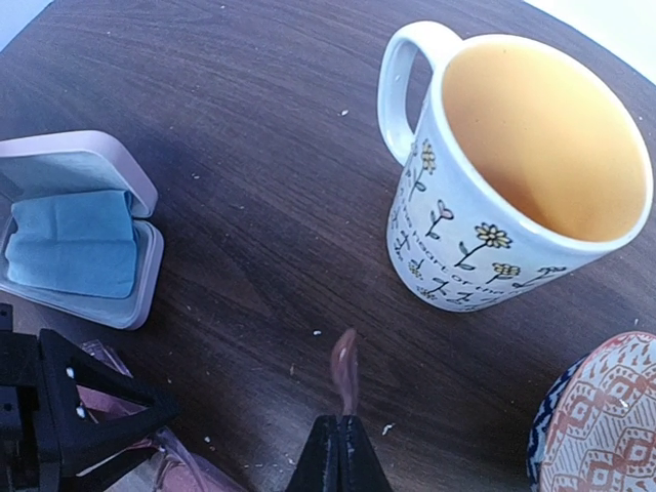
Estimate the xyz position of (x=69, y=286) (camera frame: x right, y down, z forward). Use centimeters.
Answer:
(-18.2, 2.9, 19.1)

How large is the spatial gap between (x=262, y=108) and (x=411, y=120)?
0.109 m

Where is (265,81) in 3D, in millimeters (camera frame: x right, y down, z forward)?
(-53, -127, 250)

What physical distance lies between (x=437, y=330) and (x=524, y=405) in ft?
0.245

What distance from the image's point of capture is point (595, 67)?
269 mm

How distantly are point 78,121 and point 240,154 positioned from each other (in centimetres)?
17.9

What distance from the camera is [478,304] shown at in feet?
0.522

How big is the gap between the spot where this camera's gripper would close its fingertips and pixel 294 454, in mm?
98

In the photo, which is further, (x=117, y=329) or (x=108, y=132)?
(x=108, y=132)

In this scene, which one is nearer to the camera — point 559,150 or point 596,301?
point 559,150

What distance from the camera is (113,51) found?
27.8 centimetres

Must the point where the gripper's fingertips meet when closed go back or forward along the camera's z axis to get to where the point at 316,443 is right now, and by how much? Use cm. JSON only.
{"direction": "back", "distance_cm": 1.8}

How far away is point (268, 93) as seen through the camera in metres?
0.245

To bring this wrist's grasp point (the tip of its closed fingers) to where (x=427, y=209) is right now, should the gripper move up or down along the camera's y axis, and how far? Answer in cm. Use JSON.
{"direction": "up", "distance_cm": 6.6}

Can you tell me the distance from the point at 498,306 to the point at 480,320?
15mm

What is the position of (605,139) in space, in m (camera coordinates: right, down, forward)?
(0.109, -0.042, 0.105)

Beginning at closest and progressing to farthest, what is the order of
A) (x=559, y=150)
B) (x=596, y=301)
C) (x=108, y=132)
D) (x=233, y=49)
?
(x=559, y=150)
(x=596, y=301)
(x=108, y=132)
(x=233, y=49)

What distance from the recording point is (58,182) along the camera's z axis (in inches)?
7.14

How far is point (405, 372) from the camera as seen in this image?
0.180 m

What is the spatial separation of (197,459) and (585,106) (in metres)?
0.259

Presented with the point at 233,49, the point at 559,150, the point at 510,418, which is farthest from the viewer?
the point at 233,49

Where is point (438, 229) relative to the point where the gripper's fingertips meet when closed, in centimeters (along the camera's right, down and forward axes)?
(3.5, -6.0, 2.5)

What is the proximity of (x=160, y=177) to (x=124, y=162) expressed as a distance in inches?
2.85

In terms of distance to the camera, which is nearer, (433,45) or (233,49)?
(433,45)

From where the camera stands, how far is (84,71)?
0.271m

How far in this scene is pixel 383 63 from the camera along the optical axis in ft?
0.522

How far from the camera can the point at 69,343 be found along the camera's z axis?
12.7 centimetres
